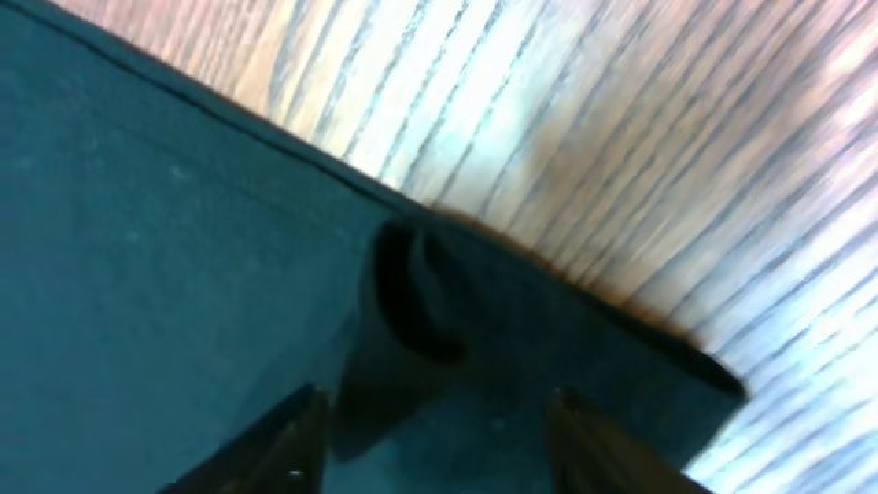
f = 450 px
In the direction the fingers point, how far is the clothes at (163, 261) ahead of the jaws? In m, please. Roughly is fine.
0.07

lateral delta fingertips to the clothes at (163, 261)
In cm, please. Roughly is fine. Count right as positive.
-10

